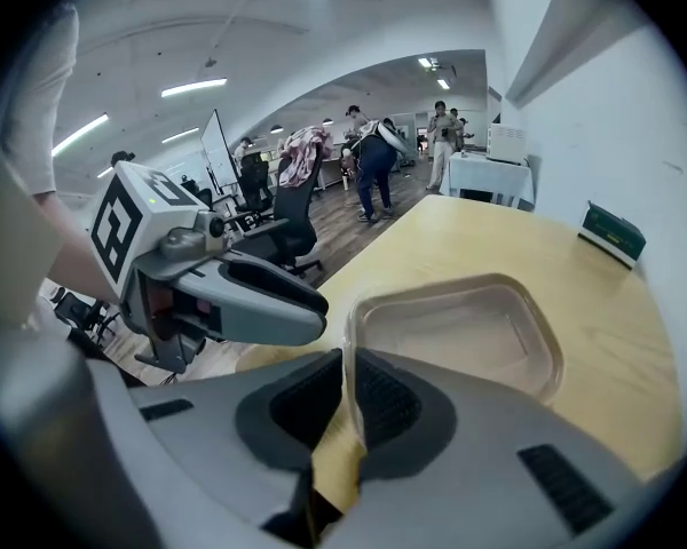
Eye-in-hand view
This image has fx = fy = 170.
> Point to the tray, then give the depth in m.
x=453, y=332, 0.15 m
